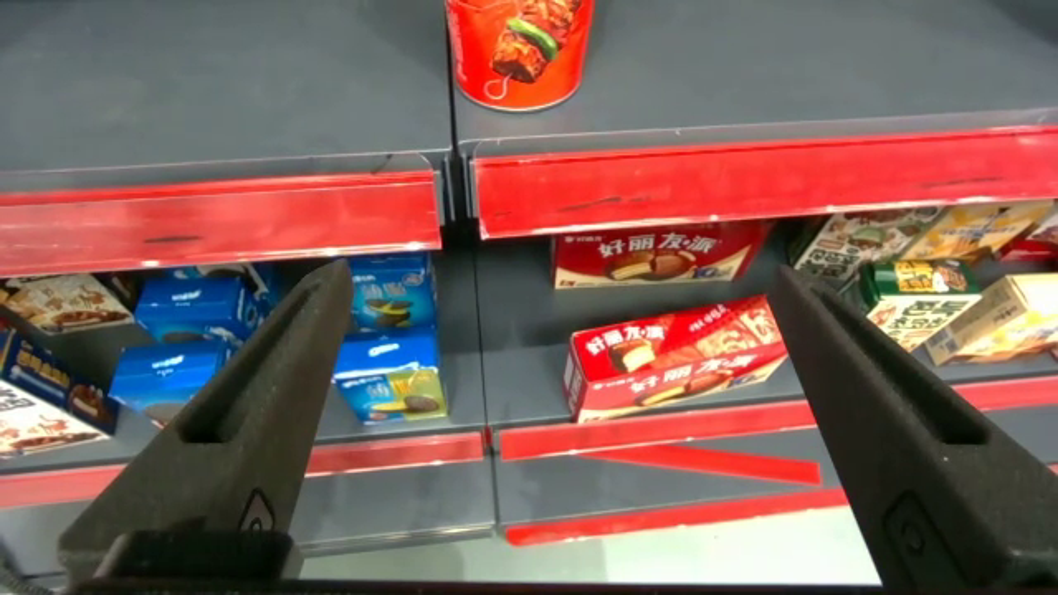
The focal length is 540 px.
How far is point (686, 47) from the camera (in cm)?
29.7
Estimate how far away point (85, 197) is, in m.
0.241
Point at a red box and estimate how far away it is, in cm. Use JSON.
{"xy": [648, 362], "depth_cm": 54.1}
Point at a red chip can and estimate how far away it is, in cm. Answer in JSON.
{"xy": [519, 38], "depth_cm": 23.4}
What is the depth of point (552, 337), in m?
0.685
